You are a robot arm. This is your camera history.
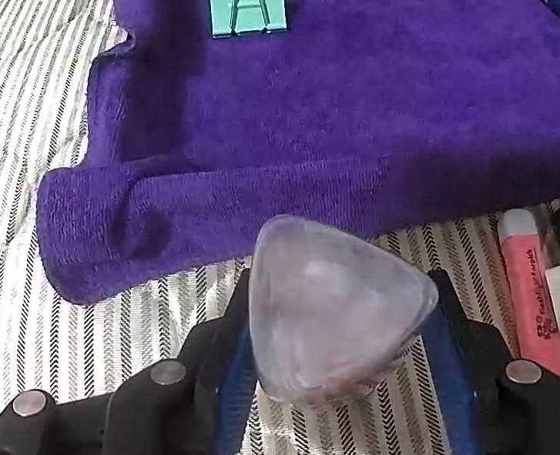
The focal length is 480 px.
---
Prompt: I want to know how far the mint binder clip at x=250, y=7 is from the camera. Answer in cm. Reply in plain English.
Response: About 23.6 centimetres from the camera.

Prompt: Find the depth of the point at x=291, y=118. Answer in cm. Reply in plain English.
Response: It's roughly 21.7 centimetres from the lens.

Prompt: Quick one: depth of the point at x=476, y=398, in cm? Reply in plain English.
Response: I'd estimate 7.1 centimetres.

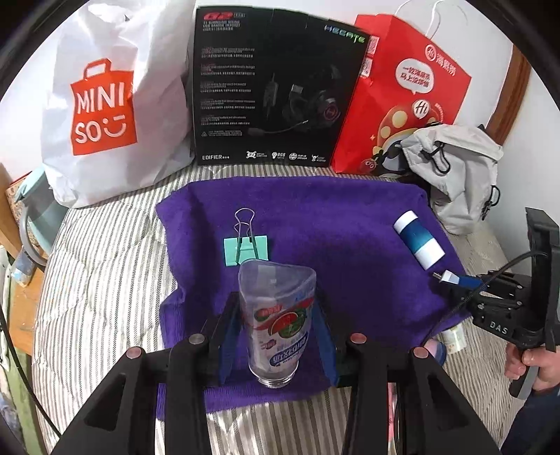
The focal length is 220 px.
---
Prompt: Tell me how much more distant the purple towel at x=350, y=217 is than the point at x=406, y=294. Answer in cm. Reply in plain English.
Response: Approximately 5.5 centimetres.

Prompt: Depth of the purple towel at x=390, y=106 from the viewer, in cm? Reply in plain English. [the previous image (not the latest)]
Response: Somewhere near 21.9 centimetres.

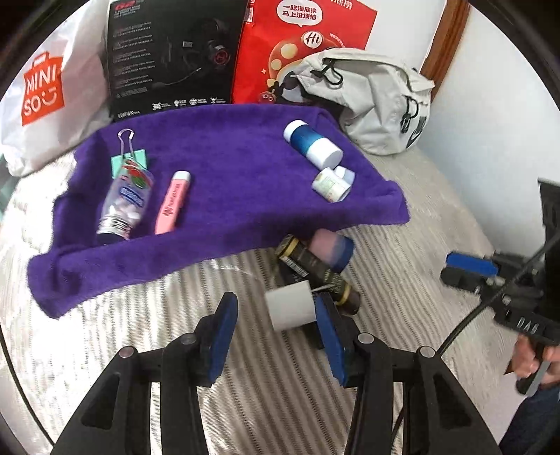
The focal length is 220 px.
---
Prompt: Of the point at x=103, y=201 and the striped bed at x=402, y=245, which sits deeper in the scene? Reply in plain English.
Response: It's the striped bed at x=402, y=245.

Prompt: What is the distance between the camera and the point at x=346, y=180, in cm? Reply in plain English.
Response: 22.1 centimetres or so.

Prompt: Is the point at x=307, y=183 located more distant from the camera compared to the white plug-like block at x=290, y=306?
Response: Yes

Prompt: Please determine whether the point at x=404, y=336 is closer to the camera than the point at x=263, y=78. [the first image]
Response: Yes

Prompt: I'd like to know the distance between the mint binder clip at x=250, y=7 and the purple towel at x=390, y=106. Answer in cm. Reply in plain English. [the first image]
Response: Best guess: 9.5 centimetres.

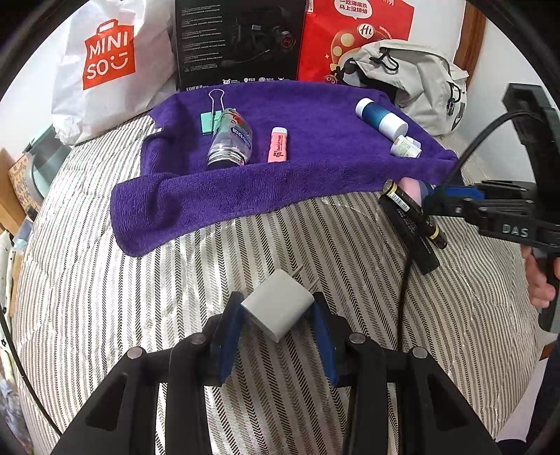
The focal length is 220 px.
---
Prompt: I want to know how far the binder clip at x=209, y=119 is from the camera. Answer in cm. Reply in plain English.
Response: Somewhere near 20.5 centimetres.

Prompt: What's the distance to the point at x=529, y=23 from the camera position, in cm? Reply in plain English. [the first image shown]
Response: I'd say 25.0 centimetres.

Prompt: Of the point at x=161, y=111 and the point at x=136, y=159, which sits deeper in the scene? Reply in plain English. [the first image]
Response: The more distant is the point at x=161, y=111.

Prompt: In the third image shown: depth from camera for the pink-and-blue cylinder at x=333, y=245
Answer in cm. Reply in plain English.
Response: Around 17.2 centimetres.

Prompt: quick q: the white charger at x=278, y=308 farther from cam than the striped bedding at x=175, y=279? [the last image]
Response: No

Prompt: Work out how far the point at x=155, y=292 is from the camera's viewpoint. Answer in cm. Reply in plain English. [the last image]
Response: Its depth is about 12.5 centimetres.

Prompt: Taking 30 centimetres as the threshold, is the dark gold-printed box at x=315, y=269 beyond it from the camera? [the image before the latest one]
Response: No

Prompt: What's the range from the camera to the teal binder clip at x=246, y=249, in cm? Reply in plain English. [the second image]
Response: Its depth is about 20.0 centimetres.

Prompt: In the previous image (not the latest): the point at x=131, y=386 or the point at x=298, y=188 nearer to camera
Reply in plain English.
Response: That would be the point at x=131, y=386.

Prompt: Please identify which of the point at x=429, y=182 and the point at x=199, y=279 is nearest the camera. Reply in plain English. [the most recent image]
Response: The point at x=199, y=279 is closer to the camera.

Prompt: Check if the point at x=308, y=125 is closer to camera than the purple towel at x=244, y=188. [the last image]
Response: No

